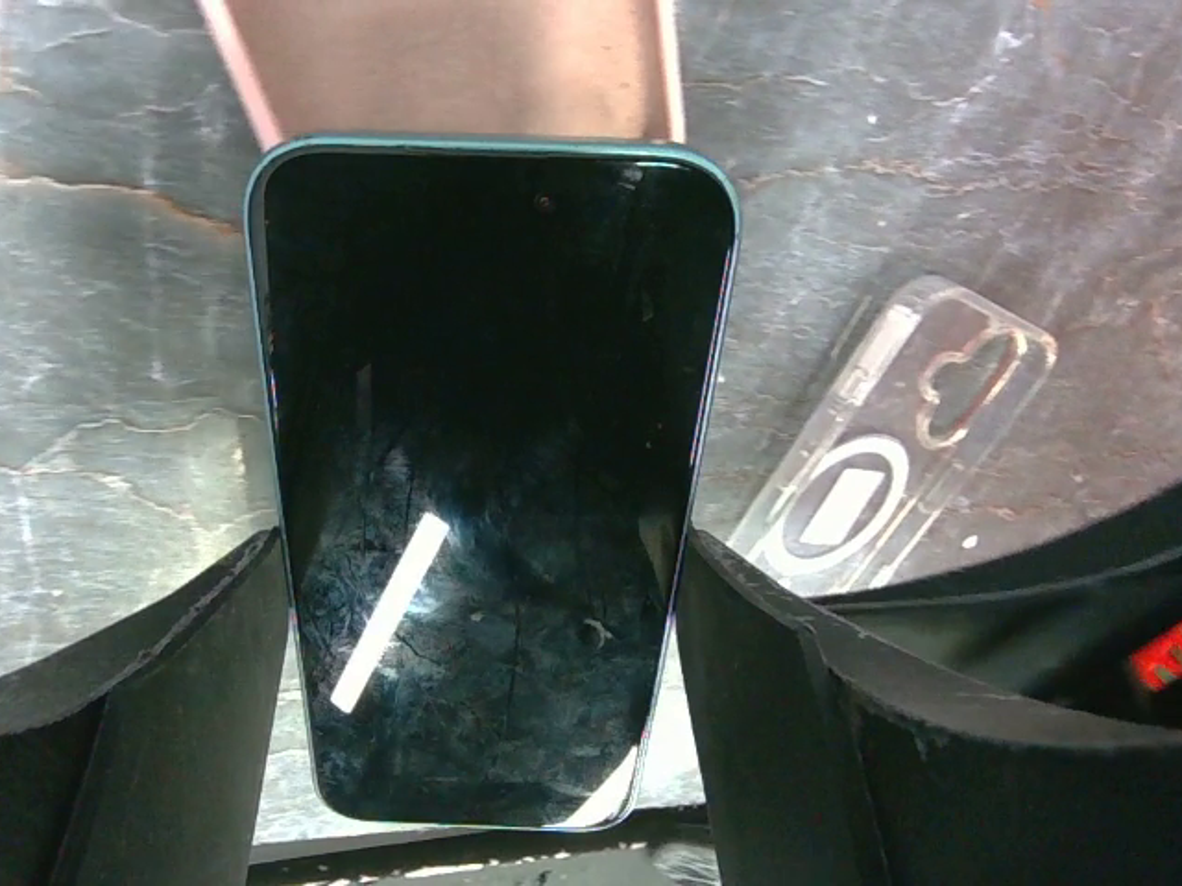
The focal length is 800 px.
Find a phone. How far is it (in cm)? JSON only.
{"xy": [490, 275], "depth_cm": 12.0}
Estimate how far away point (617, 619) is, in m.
0.147
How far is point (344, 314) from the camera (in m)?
0.122
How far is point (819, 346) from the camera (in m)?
0.221
